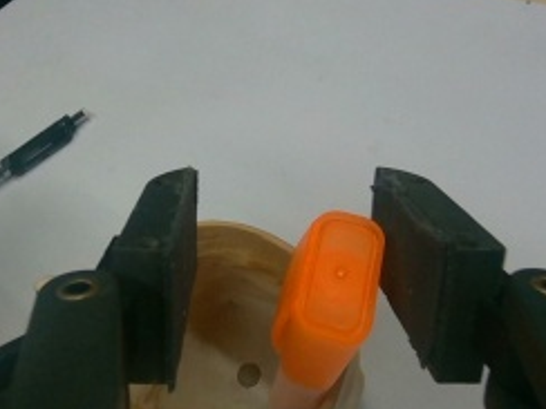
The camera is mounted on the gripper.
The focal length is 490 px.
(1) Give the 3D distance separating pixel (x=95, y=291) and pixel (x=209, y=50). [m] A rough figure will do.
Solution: A straight line from pixel (x=95, y=291) to pixel (x=209, y=50) would be 0.29 meters long.
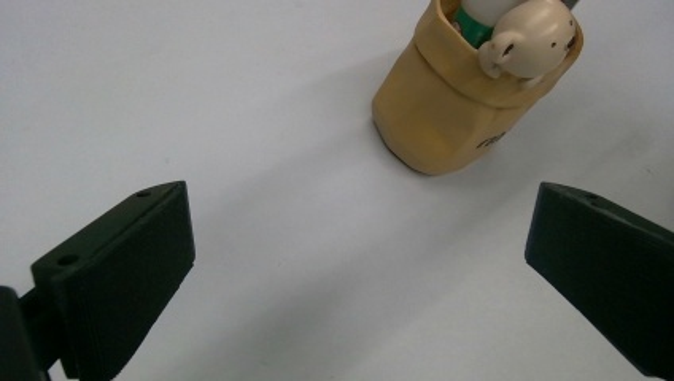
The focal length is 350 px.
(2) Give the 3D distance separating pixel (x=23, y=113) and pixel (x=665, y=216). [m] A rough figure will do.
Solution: A straight line from pixel (x=23, y=113) to pixel (x=665, y=216) would be 0.38 meters long.
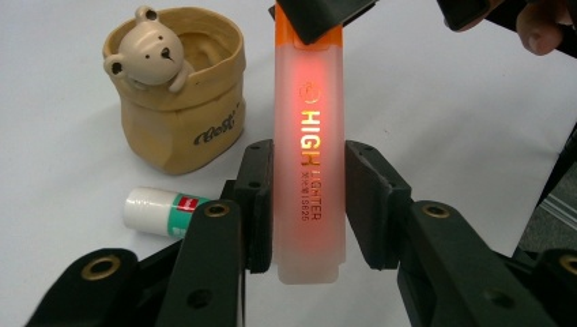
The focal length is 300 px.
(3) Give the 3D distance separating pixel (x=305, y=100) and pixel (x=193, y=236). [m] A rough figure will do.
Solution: A straight line from pixel (x=305, y=100) to pixel (x=193, y=236) would be 0.05 meters long.
